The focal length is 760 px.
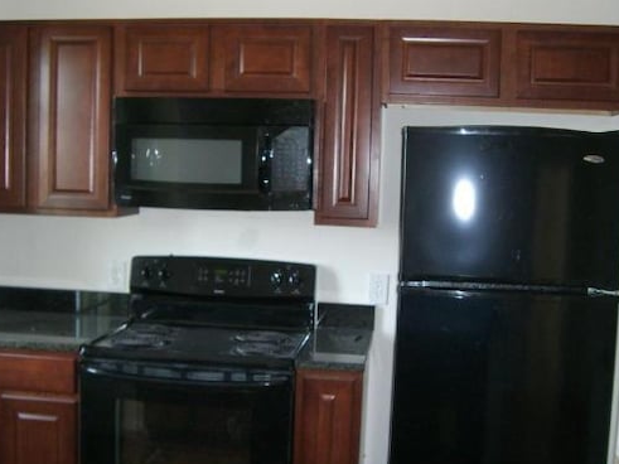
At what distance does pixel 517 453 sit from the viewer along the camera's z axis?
2692 mm

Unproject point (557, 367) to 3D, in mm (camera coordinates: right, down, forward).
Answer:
(870, 476, 2673)

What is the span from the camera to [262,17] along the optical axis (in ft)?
10.1

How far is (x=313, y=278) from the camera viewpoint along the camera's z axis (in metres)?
3.11

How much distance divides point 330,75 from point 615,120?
1.16 m

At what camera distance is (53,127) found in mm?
2969

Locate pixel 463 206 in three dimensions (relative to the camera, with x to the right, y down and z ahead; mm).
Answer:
(528, -88, 2634)

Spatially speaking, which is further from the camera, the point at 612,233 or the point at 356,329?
the point at 356,329

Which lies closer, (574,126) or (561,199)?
(561,199)

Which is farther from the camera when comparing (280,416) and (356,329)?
(356,329)

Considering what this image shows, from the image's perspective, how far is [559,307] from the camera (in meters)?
2.65

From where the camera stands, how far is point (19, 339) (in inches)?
109

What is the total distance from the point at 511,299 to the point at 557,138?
0.57 m

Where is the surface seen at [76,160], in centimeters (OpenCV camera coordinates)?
(-91, -28, 296)

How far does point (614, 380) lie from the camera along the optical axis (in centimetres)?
290

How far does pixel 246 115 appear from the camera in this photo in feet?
9.25

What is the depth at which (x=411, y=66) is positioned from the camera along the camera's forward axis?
2.81 metres

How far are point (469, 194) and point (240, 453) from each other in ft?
3.91

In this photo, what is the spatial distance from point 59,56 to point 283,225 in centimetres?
111

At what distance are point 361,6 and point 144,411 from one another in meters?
1.76

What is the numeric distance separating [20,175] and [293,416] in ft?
4.73
